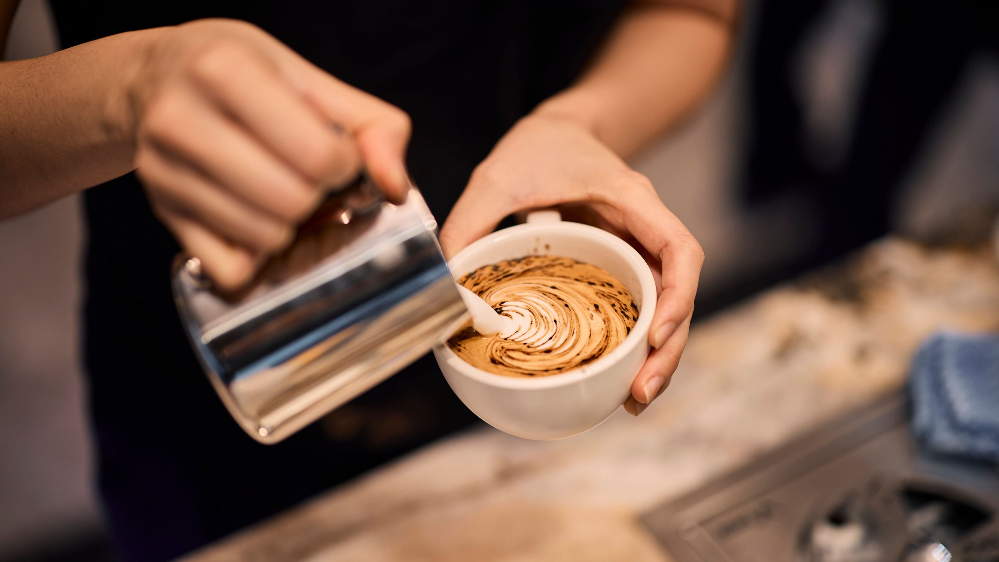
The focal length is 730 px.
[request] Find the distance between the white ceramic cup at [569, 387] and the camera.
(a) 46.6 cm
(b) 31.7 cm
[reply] b
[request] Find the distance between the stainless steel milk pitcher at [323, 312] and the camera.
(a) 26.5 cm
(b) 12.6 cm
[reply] a
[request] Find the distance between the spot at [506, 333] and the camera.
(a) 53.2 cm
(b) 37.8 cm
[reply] b
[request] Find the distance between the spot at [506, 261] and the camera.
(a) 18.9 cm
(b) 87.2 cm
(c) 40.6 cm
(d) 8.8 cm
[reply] c
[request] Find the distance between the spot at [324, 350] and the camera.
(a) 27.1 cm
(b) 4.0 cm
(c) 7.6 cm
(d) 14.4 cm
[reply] a
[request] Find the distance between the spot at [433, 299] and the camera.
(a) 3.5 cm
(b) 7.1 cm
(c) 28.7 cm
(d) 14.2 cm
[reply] c
